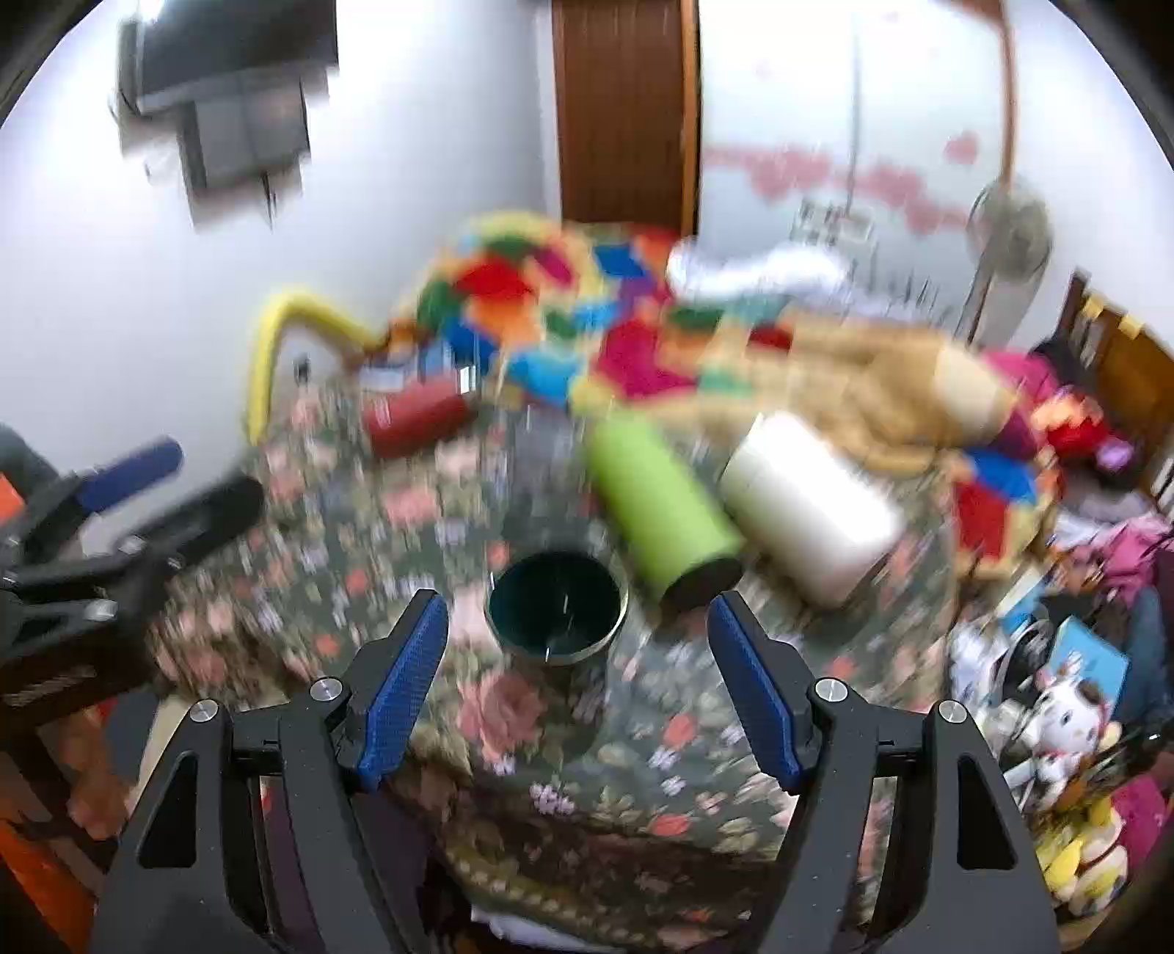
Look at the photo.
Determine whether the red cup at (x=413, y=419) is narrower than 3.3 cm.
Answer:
no
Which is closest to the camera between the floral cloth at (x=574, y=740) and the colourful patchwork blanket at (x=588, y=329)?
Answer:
the floral cloth
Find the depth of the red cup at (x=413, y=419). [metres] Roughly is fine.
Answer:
about 0.43 m
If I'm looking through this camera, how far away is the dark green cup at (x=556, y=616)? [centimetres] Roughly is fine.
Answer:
about 27 cm
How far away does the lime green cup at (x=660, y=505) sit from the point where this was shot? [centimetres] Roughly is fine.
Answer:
about 31 cm
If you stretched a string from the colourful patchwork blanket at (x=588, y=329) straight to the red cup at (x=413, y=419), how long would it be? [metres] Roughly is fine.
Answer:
about 0.51 m
